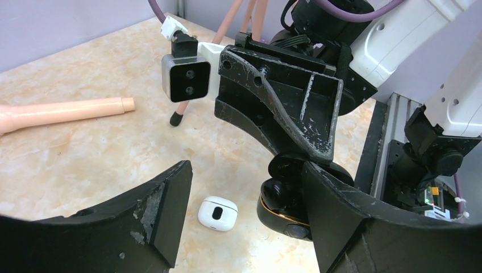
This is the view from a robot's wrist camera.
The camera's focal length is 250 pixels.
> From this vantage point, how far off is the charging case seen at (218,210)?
It's 34.2 cm away.
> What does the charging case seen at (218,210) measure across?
Close to 5.2 cm.
